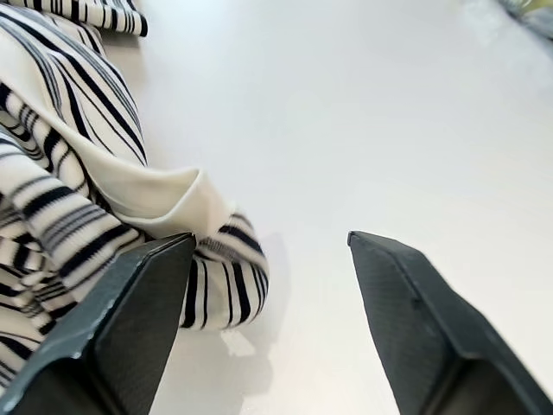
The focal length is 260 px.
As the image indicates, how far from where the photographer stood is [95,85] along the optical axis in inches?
5.00

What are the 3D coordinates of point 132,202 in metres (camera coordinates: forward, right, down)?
(0.093, -0.050, -0.007)

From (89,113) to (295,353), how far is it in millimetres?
149

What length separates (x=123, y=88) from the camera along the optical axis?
5.52 inches

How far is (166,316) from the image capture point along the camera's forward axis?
0.077 metres

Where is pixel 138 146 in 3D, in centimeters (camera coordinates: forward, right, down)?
(13.5, -7.0, -3.9)

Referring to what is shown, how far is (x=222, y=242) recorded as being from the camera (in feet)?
0.340

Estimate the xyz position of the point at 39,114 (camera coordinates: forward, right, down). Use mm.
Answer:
(93, -84, -39)

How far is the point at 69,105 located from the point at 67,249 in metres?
0.072

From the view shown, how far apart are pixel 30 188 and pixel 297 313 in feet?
0.393

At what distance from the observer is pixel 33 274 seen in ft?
0.306

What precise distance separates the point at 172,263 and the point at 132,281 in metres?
0.019

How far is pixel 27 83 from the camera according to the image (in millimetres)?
98

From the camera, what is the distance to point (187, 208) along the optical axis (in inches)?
3.57

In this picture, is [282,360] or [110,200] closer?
[110,200]

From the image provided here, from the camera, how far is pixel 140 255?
2.84 inches

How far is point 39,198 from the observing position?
3.09 inches

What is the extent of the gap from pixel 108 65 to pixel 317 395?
0.657ft

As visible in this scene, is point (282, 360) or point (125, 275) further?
point (282, 360)

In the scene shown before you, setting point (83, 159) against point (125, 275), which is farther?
point (83, 159)

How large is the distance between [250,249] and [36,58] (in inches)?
4.81

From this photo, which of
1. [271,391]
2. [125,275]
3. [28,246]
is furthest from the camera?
[271,391]

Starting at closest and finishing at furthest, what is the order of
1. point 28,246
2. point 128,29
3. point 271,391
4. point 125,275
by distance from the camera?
point 125,275 < point 28,246 < point 271,391 < point 128,29
